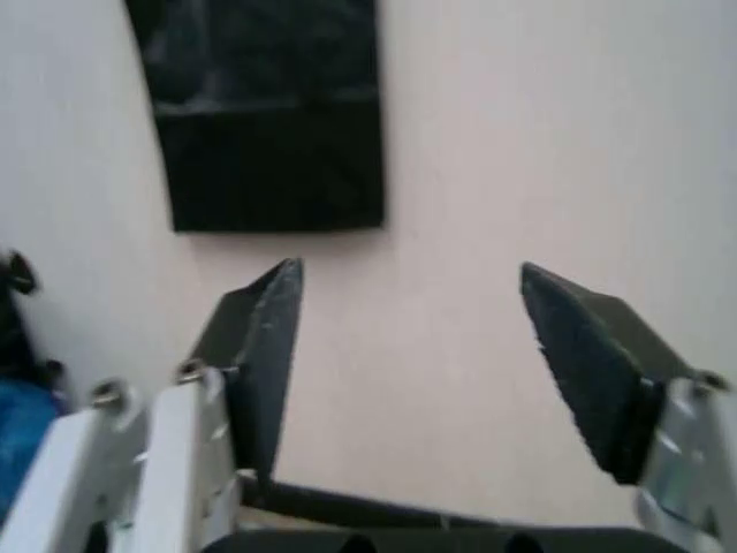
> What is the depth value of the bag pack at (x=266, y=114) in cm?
43.9 cm.
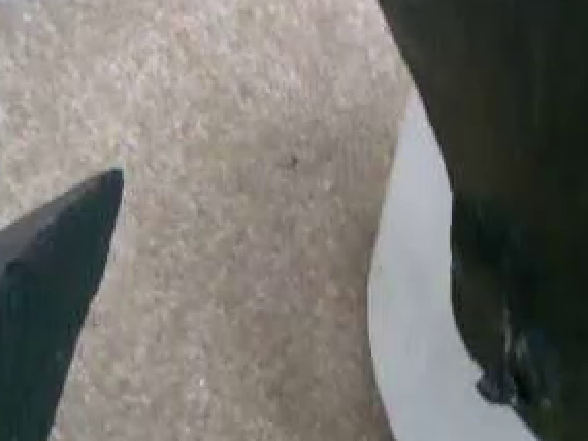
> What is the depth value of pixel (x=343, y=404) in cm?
31.6 cm.
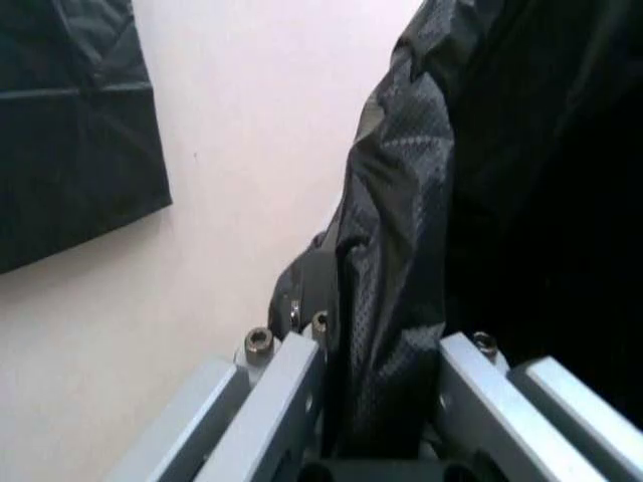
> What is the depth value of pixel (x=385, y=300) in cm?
8.3 cm.
